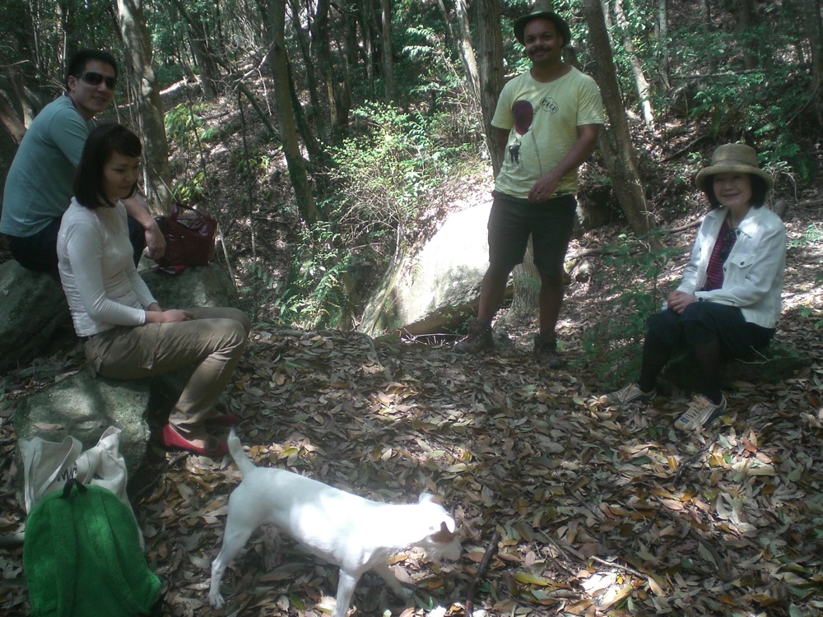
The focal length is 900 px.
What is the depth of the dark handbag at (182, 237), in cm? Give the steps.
Opposite edges: (175, 201), (175, 273)
True size ≈ 29.0 cm
Size in the image = 273 - 201 = 72 px
Depth = focal length × true size / size in the image = 900 × 29.0 / 72 = 362.5 cm
